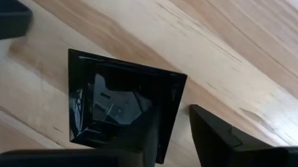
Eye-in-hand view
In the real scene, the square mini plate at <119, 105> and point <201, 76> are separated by 2.2 inches, point to point.
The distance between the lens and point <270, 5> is 3.3 inches.
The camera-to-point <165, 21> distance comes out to 3.7 inches.
